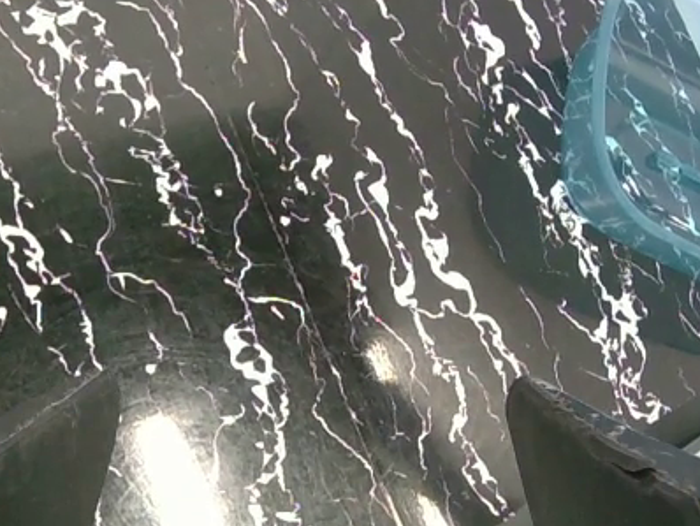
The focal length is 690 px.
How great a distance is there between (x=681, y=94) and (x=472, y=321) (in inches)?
14.05

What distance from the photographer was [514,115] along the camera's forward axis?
591mm

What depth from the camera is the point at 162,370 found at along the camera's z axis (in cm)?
41.2

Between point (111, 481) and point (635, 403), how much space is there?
1.363ft

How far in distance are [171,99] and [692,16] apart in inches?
19.70

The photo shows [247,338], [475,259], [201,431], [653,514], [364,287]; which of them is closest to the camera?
[653,514]

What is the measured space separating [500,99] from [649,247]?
172 millimetres

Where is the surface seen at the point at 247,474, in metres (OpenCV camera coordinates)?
(-0.064, 0.131, 0.417)

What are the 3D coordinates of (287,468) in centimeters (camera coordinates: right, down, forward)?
(-4.0, 13.1, 42.8)

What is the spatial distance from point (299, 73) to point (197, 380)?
0.782ft

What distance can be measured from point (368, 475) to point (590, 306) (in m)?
0.24

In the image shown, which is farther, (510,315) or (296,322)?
(510,315)

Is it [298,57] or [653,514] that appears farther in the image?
[298,57]

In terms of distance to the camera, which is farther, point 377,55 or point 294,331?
point 377,55

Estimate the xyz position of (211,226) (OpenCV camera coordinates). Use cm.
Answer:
(-9.1, -2.4, 45.0)

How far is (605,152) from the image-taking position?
51.7 centimetres

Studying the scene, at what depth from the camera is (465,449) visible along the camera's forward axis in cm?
48.7

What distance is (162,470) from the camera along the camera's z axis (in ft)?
1.30

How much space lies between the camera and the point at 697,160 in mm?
676

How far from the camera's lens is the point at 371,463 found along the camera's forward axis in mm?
453

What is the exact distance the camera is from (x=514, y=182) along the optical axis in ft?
1.87

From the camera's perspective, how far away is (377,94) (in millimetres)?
536

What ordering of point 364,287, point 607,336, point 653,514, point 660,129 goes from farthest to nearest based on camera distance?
point 660,129, point 607,336, point 364,287, point 653,514
